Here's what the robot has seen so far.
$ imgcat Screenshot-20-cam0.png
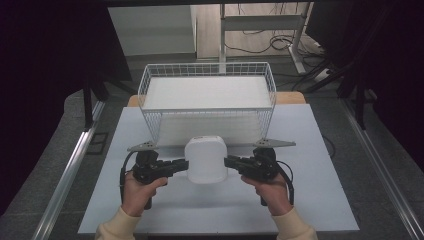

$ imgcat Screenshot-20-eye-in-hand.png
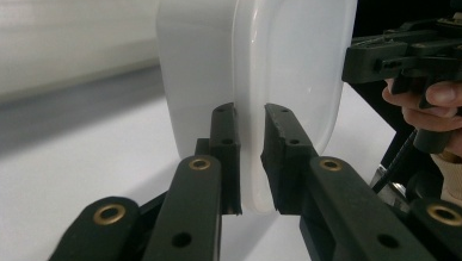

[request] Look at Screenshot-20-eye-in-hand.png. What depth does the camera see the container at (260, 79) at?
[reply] 11.0 centimetres
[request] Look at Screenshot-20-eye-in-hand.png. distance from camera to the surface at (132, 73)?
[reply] 28.9 centimetres
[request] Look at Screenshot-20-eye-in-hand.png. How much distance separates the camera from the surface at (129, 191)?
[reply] 21.8 centimetres
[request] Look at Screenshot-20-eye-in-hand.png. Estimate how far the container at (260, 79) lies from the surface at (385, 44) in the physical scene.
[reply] 11.4 centimetres
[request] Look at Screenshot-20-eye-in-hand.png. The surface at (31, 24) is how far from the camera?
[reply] 24.4 centimetres
